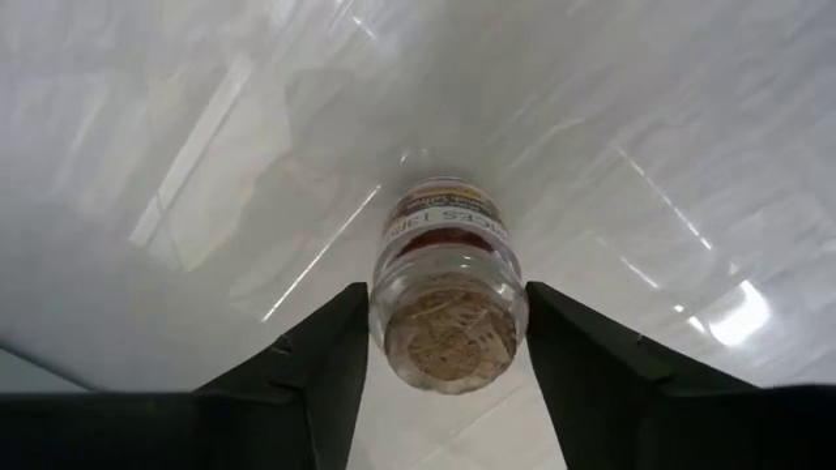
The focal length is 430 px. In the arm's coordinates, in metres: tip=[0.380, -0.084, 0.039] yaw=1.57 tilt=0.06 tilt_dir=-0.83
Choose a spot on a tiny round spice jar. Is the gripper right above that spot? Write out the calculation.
Tiny round spice jar: at (444, 235)
Going straight down, the gripper lands at: (456, 306)
Gap right in the image ~ -0.003 m
Gap up in the image ~ 0.021 m
Image right, in the arm's axes = (cos(yaw), sin(yaw)) = (cos(1.57), sin(1.57)) = (0.001, 1.000)
Image up, in the arm's axes = (-sin(yaw), cos(yaw)) = (-1.000, 0.001)
Move = gap right * image right + gap up * image up = -0.003 * (0.001, 1.000) + 0.021 * (-1.000, 0.001) = (-0.021, -0.003) m
New position = tip + move = (0.380, -0.084) + (-0.021, -0.003) = (0.359, -0.087) m
Distance to move = sqrt((-0.021)**2 + (-0.003)**2) = 0.021 m
Lined up (within 0.02 m)? 0.021 >= 0.02, so no
